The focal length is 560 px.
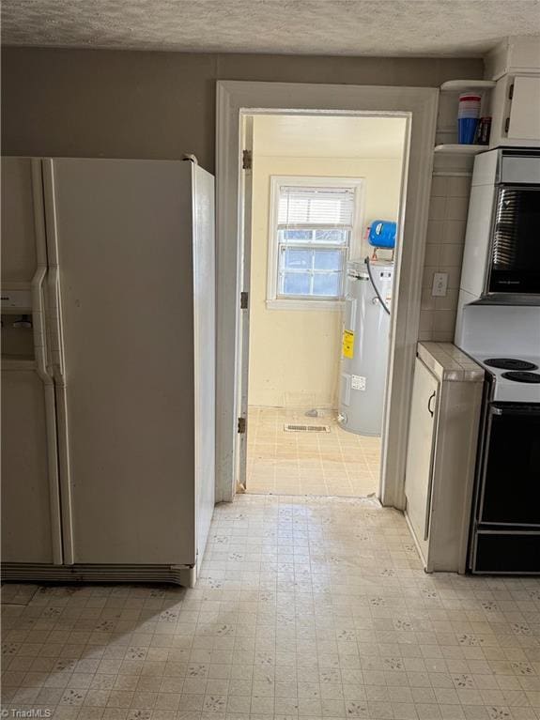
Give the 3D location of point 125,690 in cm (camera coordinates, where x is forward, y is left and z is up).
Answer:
(180, 46, -106)

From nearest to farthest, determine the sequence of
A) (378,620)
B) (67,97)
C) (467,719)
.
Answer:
(467,719)
(378,620)
(67,97)

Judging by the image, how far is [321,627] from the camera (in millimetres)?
2106

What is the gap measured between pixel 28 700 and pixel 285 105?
2.51 meters

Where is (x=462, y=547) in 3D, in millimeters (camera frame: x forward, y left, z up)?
(2416, -826, -806)

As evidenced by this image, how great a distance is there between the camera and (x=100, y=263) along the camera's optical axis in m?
2.02

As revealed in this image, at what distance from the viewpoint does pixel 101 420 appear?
215 cm

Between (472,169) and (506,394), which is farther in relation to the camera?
(472,169)

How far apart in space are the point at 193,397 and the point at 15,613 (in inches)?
41.8

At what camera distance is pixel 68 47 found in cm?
249

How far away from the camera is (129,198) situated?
1.98 meters

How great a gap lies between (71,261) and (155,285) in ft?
1.00

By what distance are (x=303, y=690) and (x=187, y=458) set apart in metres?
0.89

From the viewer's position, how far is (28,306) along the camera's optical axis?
2.01 metres

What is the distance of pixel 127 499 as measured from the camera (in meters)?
2.21

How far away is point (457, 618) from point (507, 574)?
1.28 feet

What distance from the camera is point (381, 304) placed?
13.4 feet

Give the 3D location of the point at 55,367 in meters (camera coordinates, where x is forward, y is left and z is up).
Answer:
(2.08, 0.79, -0.03)

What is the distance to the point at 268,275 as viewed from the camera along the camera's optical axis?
472 cm

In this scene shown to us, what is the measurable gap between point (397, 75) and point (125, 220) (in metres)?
1.46

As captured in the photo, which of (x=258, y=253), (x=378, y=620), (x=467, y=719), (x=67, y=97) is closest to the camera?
(x=467, y=719)

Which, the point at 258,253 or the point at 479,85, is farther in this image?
the point at 258,253

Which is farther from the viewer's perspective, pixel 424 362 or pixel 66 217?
pixel 424 362
